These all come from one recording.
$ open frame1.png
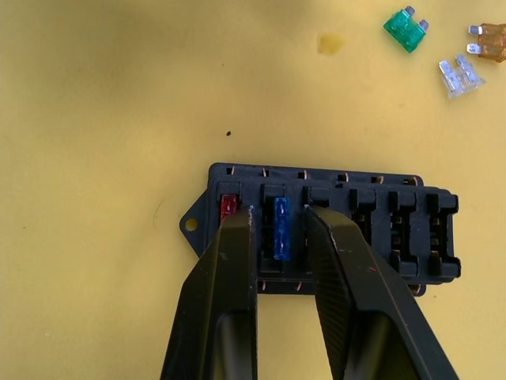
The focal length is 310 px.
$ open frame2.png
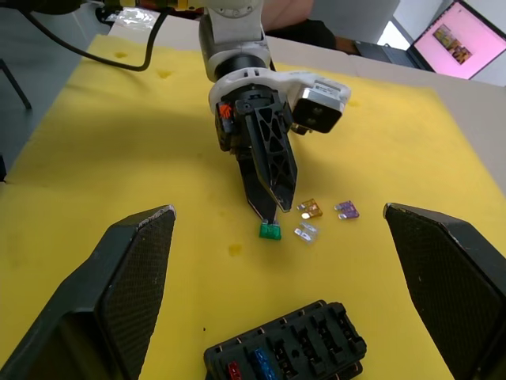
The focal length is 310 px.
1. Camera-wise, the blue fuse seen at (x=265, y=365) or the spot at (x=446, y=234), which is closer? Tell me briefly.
The spot at (x=446, y=234).
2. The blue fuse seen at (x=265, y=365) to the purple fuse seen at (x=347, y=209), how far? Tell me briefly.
16.6cm
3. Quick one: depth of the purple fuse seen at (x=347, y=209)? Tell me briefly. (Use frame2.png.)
29.0cm from the camera.
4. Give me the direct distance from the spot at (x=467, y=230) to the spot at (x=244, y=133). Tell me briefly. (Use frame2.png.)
approx 17.7cm
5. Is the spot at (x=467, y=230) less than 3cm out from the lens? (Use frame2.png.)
nope
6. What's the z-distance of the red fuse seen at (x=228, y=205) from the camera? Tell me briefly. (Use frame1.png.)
Around 10.7cm.
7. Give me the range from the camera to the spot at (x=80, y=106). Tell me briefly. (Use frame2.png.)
About 30.1cm from the camera.
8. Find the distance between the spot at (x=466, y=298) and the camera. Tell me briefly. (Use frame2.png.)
6.6cm or so.
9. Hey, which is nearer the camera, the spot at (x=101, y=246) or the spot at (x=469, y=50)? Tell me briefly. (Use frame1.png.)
The spot at (x=101, y=246), it seems.
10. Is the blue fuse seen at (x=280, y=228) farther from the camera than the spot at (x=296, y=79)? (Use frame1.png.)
nope
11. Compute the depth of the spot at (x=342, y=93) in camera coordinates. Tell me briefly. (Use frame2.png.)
Depth: 24.7cm.
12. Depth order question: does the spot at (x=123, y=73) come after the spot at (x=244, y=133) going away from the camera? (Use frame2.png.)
yep
